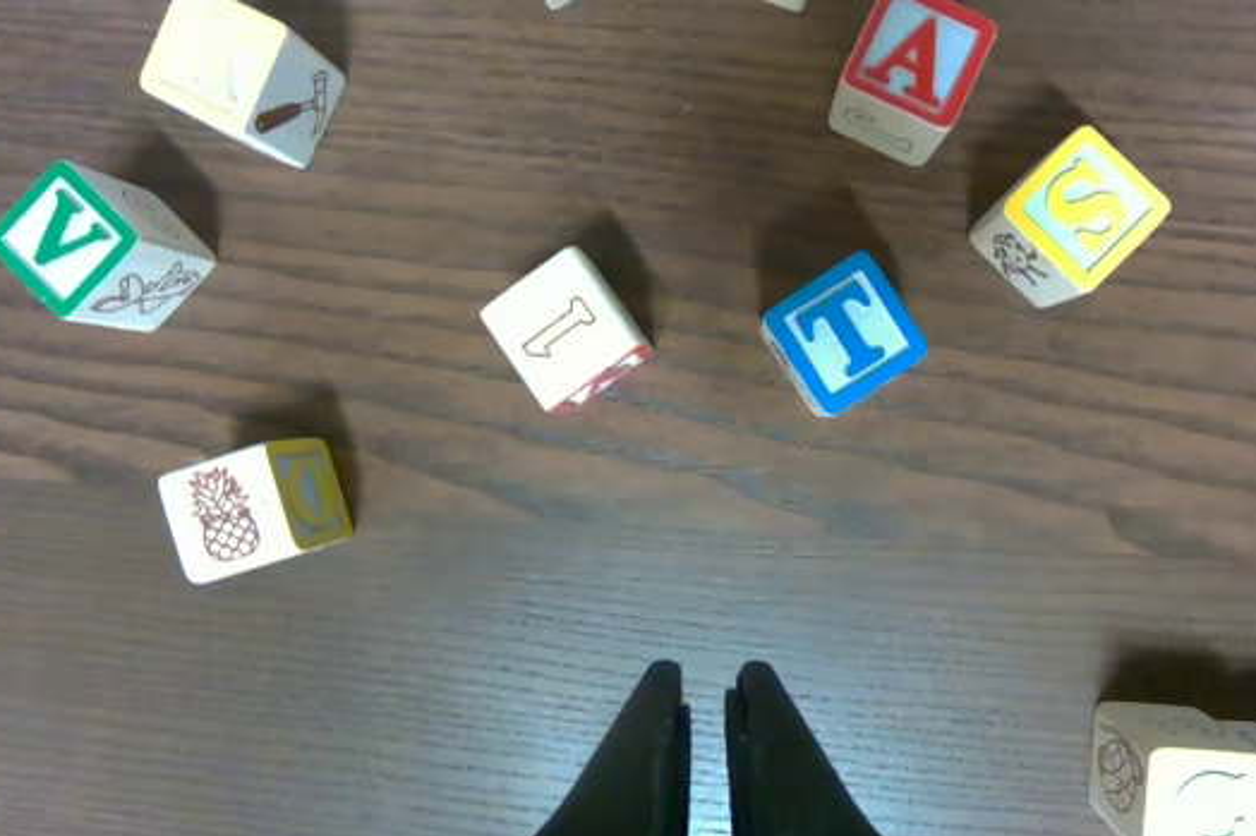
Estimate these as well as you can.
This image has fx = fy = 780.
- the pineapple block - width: 3 cm
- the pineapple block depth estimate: 20 cm
